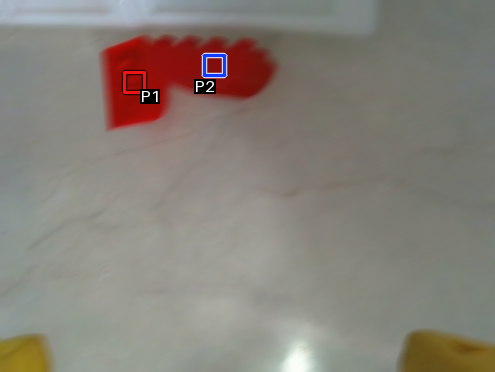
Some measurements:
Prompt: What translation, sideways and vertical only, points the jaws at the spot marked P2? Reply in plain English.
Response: Roughly 0.4 centimetres left and 6.3 centimetres up.

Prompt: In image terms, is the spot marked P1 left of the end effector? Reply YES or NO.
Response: YES

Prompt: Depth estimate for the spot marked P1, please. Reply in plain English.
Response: The spot marked P1 sits about 20.8 centimetres away.

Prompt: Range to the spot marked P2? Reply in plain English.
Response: Depth: 17.0 centimetres.

